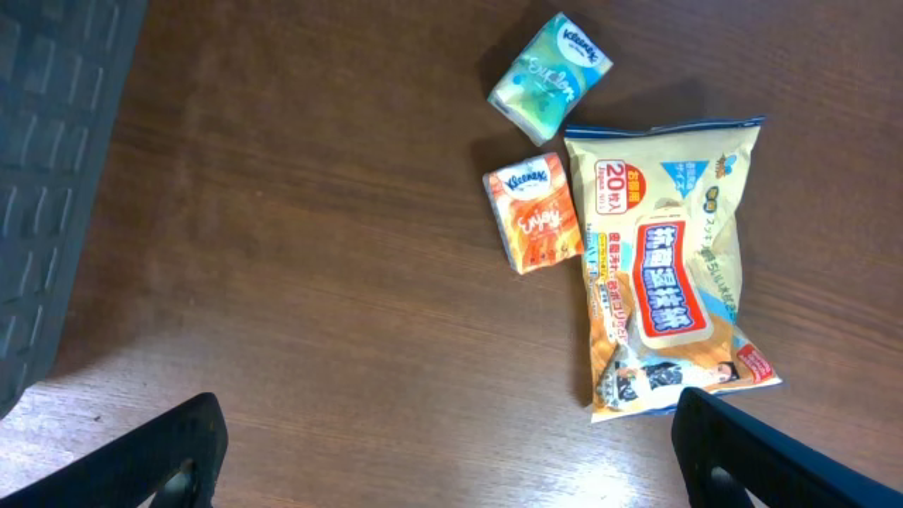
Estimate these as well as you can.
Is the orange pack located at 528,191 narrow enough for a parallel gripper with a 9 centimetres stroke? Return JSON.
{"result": true}

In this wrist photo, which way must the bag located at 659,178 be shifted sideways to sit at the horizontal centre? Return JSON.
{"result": "left"}

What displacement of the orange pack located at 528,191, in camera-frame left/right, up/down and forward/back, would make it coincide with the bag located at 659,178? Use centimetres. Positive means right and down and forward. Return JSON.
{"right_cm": 9.3, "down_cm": -1.0, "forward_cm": 0.8}

